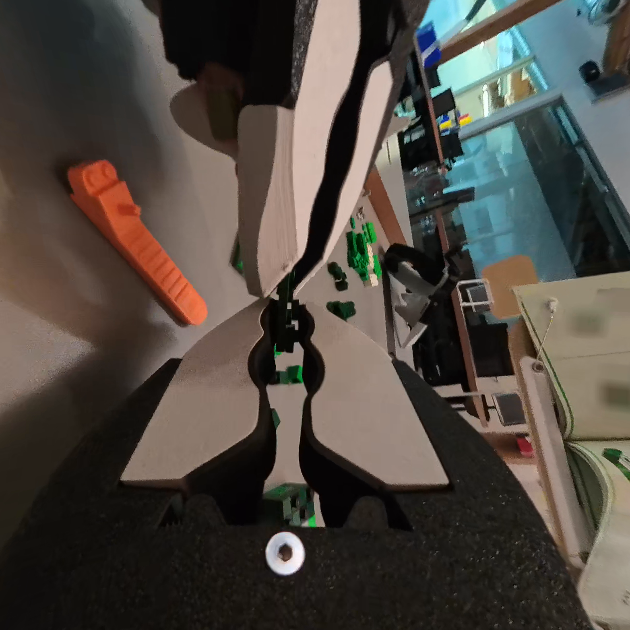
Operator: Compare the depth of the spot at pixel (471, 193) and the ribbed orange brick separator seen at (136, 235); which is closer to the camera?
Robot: The ribbed orange brick separator seen at (136, 235)
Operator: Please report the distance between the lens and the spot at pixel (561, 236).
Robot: 411.5 cm
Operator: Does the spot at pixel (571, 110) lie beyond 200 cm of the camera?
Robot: Yep
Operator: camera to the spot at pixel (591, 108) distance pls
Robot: 451.7 cm
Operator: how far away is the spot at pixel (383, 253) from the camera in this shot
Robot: 58.9 cm
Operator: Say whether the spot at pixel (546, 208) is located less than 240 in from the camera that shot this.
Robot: Yep
